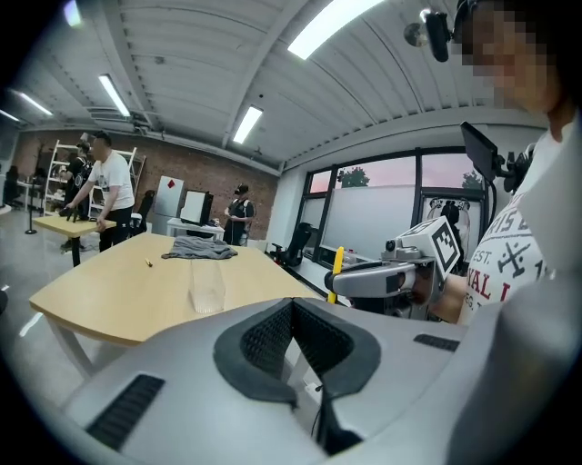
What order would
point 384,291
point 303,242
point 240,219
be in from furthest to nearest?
point 303,242 > point 240,219 > point 384,291

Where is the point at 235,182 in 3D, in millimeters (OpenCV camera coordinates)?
(-1622, -1476, 3734)

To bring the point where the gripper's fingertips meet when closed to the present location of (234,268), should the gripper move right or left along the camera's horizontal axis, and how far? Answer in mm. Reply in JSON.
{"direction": "left", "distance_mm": 327}

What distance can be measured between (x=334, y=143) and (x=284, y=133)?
3.505 feet

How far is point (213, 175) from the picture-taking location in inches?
132.96

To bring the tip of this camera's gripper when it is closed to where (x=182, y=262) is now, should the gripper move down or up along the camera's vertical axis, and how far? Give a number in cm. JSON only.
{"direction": "down", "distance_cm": 9.9}

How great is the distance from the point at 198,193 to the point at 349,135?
2690 mm

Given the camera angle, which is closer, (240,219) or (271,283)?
(271,283)

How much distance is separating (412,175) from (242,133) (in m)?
2.988

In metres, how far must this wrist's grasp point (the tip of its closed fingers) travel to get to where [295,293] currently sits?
0.552

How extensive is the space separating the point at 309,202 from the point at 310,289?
2.140 meters

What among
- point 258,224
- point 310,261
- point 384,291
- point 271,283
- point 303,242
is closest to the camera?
point 384,291

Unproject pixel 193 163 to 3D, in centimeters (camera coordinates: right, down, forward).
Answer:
(-266.0, -188.6, 303.2)

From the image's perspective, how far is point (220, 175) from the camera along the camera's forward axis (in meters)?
3.477

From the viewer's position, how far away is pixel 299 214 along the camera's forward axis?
146.31 inches

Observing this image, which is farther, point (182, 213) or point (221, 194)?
point (221, 194)

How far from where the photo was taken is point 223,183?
3551 millimetres

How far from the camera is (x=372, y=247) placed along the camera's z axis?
6.666 feet

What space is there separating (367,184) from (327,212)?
1007mm

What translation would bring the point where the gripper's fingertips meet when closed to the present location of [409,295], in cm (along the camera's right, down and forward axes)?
(14.7, 3.0, 2.8)

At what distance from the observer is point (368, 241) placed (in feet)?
6.884

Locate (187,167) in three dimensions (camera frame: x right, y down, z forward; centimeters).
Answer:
(-278.6, -174.9, 298.4)

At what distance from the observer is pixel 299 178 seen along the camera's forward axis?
3.580 m

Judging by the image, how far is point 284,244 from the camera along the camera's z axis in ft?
11.983

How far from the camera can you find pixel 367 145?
1.931 m

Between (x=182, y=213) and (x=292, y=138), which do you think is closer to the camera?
(x=182, y=213)

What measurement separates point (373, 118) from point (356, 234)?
1951 millimetres
